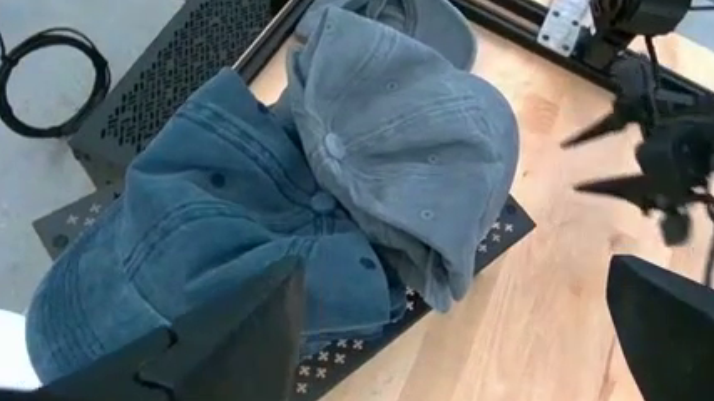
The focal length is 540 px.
The distance from the fingertips to the hat at (405, 122) is 24.1 cm.
